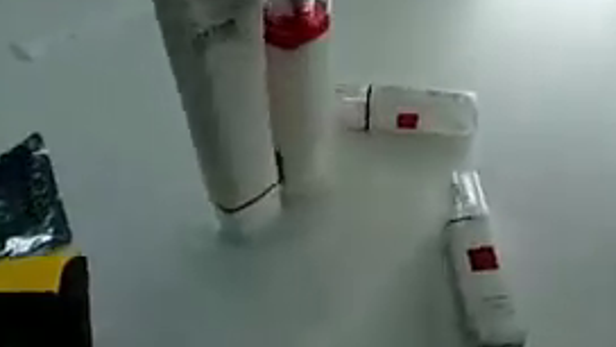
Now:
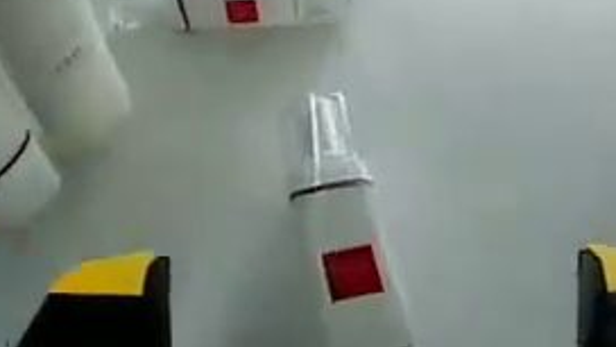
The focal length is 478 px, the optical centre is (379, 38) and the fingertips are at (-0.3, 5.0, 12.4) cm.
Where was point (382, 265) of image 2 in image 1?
[497, 257]
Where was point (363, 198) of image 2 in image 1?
[486, 225]
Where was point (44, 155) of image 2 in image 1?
[274, 193]
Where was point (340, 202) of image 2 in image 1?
[473, 227]
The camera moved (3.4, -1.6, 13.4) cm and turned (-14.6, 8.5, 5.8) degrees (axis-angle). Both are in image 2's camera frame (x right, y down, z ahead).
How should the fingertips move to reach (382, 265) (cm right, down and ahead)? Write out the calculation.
In image 1: (497, 257)
Lens distortion: too large to triangulate
Depth by eye: about 12.6 cm
Right of the camera: about 0.1 cm
Down from the camera: about 6.5 cm
From the fingertips = (right, down, depth) - fingertips = (0.1, 6.5, 12.6) - (-0.3, 5.0, 12.4) = (0.4, 1.5, 0.2) cm
Is that point where the fingertips would close? maybe
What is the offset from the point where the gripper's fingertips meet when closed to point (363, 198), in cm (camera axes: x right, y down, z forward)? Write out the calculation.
In image 1: (486, 225)
Lens distortion: too large to triangulate
Depth by eye: about 14.1 cm
Right of the camera: about -0.5 cm
Down from the camera: about 4.9 cm
From the fingertips = (right, down, depth) - fingertips = (-0.5, 4.9, 14.1) - (-0.3, 5.0, 12.4) = (-0.2, -0.1, 1.7) cm
Is that point where the fingertips would close? no
